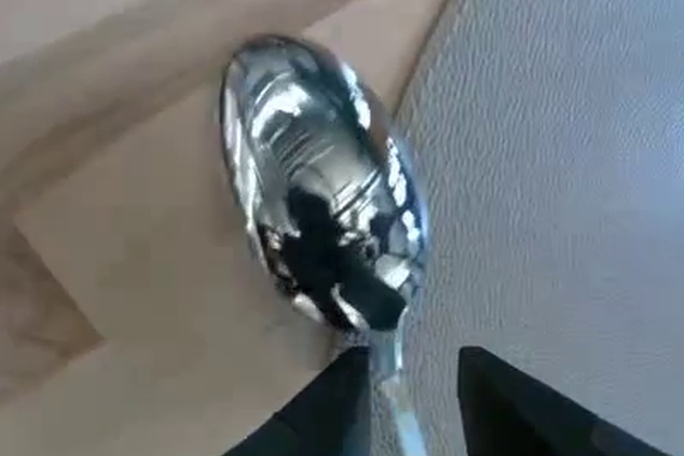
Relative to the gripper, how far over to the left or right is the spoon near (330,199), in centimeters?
left by 1.3
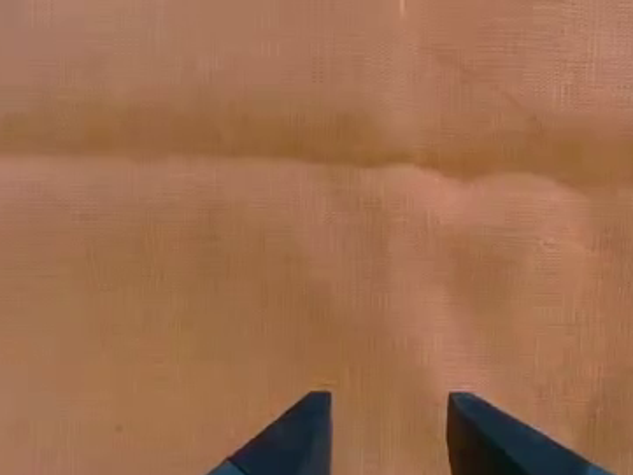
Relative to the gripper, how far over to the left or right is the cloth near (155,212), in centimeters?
left by 5.0
